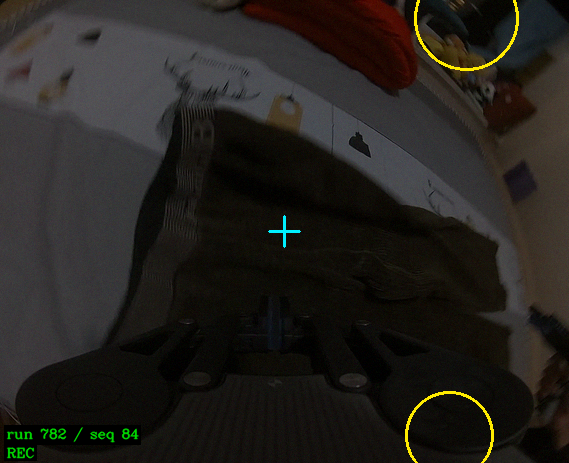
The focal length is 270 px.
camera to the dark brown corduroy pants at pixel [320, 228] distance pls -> 32.1 centimetres
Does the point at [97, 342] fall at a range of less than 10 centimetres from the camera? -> Nope
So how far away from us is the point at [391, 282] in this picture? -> 33.8 centimetres
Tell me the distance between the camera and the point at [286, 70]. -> 48.6 centimetres
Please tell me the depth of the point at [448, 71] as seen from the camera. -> 105.4 centimetres
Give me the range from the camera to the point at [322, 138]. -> 43.2 centimetres
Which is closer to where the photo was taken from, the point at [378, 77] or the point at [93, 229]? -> The point at [93, 229]
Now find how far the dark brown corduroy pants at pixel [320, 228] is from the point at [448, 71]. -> 151.0 centimetres
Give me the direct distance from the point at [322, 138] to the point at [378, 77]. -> 48.3 centimetres
